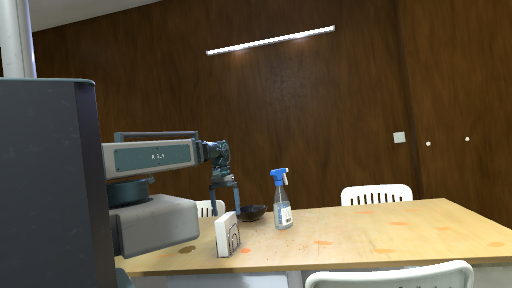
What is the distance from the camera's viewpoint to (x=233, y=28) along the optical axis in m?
2.917

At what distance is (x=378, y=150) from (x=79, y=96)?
2.564 m

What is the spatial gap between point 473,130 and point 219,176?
2203 millimetres

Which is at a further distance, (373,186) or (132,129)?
(132,129)

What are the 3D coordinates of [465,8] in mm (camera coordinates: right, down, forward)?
(1602, -1036, 2339)

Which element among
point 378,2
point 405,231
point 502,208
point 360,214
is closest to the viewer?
point 405,231

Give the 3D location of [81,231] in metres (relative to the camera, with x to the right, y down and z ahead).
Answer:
(-0.265, 0.133, 0.465)

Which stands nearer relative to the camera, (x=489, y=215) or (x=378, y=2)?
(x=489, y=215)

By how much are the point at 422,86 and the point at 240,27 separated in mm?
1672

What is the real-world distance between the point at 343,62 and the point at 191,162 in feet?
7.081

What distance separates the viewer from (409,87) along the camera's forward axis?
2448mm

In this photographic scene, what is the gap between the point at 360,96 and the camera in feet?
8.814

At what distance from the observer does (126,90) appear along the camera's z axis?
316.3cm

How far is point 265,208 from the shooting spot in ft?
5.106

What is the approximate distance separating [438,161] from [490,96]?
1.999 ft

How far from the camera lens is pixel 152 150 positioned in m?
0.819

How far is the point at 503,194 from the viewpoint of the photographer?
2.303 meters

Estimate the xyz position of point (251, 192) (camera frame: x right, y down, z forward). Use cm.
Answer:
(-4.3, 46.0, 290.2)

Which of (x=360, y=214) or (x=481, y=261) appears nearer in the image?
(x=481, y=261)

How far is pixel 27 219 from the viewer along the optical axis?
431 millimetres

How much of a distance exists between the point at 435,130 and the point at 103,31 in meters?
3.294

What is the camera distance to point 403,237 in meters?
1.044

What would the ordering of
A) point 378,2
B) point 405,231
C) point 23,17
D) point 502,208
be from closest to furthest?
point 23,17, point 405,231, point 502,208, point 378,2
